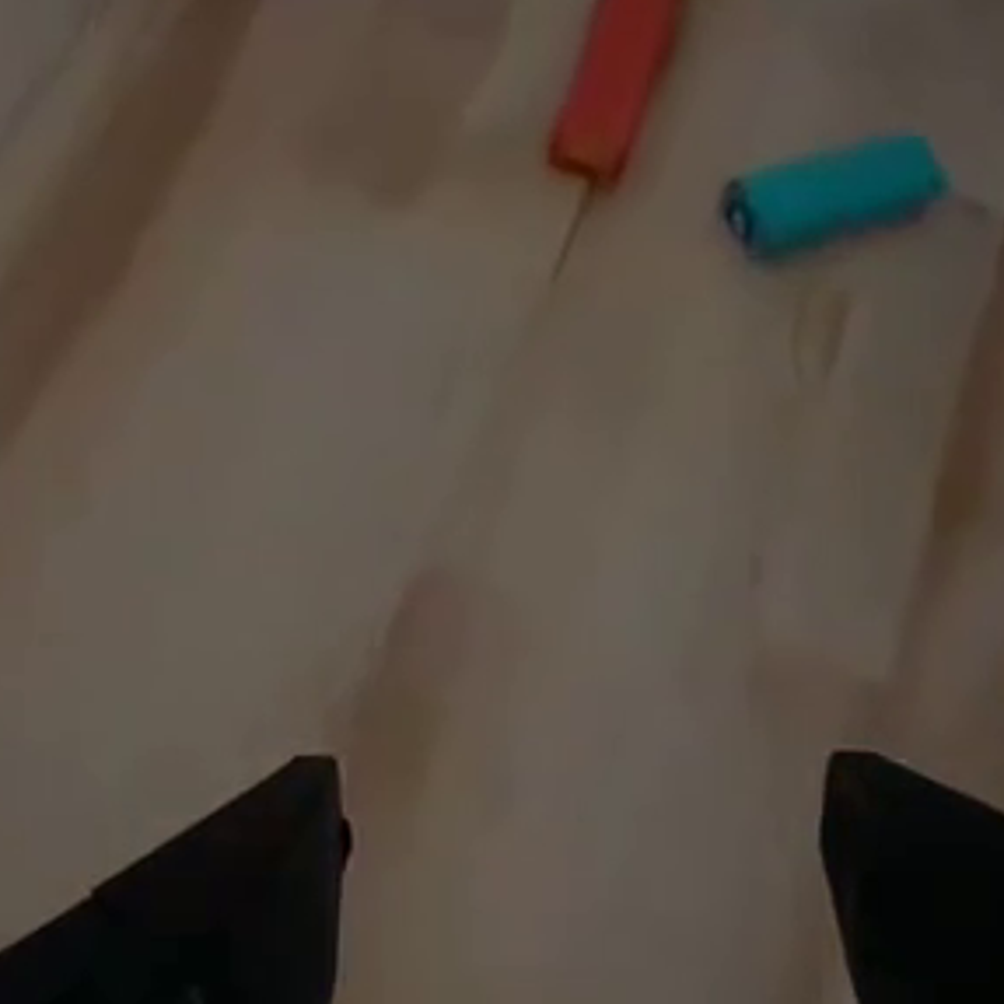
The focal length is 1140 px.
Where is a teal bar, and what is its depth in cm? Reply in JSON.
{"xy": [830, 190], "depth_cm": 36.3}
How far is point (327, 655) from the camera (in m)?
0.292
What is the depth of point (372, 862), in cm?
27.7
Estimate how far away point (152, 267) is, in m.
0.321
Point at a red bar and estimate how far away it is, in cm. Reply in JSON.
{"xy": [617, 75], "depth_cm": 36.8}
